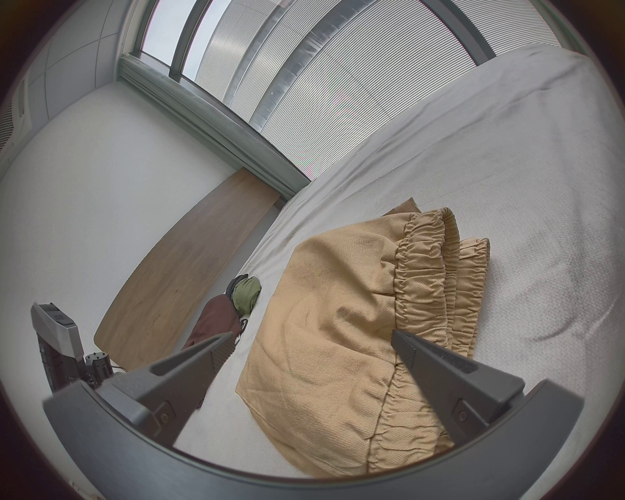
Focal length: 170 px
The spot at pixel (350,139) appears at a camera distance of 37 inches.
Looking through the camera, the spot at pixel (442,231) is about 3 inches away.
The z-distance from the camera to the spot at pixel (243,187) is 45 inches.
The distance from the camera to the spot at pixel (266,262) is 22 inches.
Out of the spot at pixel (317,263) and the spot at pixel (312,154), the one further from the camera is the spot at pixel (312,154).
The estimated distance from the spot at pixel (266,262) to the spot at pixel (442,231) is 21 inches.
